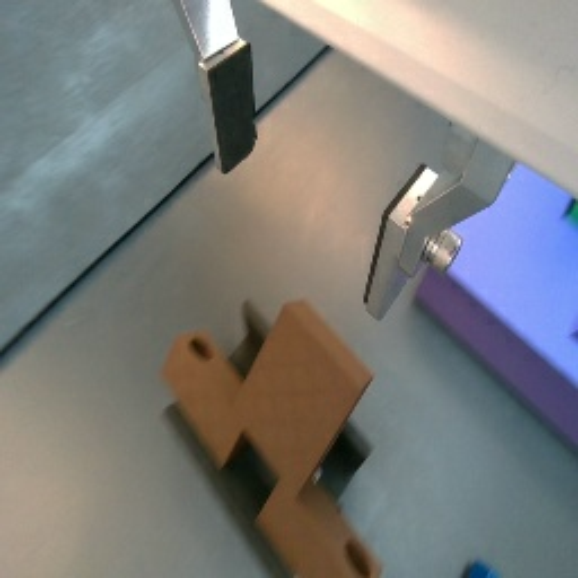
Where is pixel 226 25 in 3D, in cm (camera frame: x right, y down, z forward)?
(-2.2, -7.6, 13.6)

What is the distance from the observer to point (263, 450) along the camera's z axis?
226 mm

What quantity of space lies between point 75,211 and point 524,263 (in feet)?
1.258

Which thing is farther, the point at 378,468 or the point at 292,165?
the point at 292,165

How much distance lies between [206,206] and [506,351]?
285 millimetres

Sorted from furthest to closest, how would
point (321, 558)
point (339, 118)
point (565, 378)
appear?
point (339, 118) → point (565, 378) → point (321, 558)

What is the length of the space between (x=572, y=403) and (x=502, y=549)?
9.2cm

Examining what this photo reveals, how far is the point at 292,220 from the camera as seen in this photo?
1.164 feet

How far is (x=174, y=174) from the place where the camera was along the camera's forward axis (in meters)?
0.362

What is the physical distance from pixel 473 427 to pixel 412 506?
70 mm

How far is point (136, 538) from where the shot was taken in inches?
9.97

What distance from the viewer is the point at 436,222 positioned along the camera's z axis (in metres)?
0.103

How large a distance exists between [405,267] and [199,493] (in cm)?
21.6

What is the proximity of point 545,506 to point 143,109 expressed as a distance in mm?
425

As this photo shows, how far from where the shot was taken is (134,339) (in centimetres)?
31.0

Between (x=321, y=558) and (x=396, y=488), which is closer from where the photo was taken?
(x=321, y=558)

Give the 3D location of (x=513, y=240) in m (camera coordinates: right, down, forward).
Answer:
(0.184, -0.029, 0.278)

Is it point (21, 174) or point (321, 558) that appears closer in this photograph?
point (321, 558)

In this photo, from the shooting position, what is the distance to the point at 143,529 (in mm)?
256

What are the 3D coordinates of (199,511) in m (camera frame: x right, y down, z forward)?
(-0.061, 0.124, 0.259)

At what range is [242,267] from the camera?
13.20 inches

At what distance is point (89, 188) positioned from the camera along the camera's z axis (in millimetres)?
326

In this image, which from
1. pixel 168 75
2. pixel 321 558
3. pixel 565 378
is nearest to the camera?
pixel 321 558
